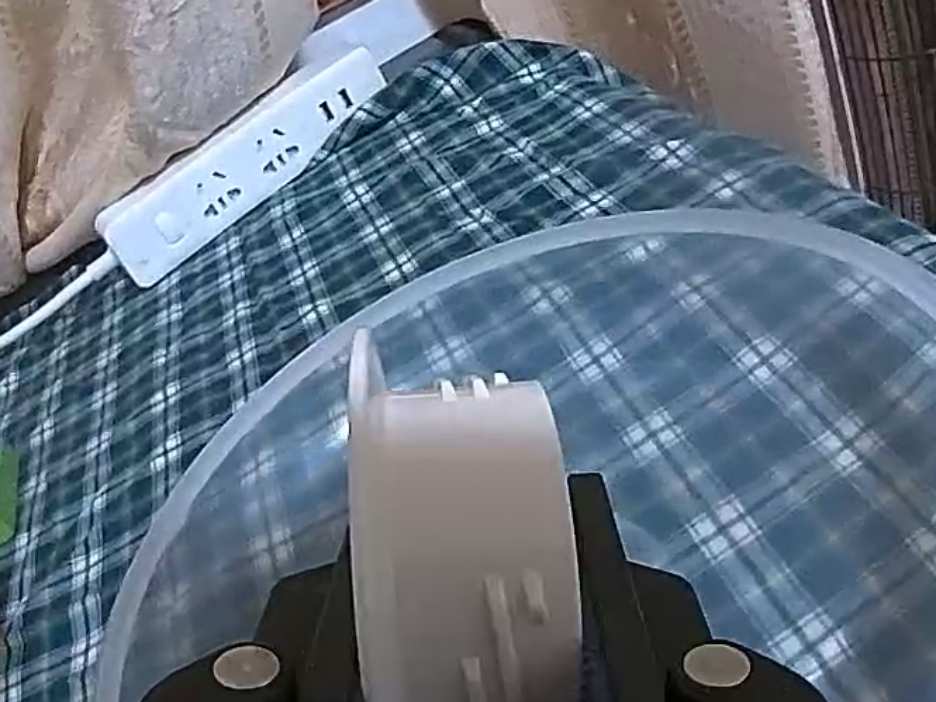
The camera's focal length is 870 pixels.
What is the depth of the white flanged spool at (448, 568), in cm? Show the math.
True size ~ 2.5 cm
Edges: (353, 574), (576, 560)
Apparent size = sqrt((576 - 353)**2 + (574 - 560)**2) = 223 px
Depth = focal length * true size / apparent size = 870 * 2.5 / 223 = 9.8 cm
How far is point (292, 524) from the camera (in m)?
0.254
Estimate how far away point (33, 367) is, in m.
0.439
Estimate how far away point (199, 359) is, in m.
0.362
